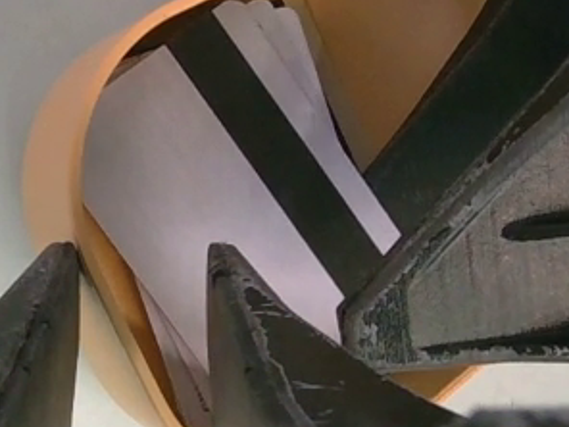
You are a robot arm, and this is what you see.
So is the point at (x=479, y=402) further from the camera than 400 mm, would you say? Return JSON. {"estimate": false}
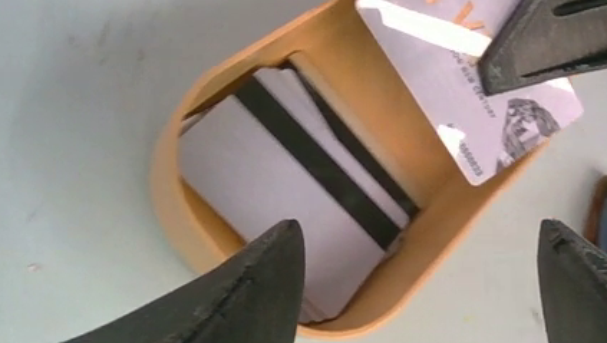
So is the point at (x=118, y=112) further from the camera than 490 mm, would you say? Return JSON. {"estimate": false}
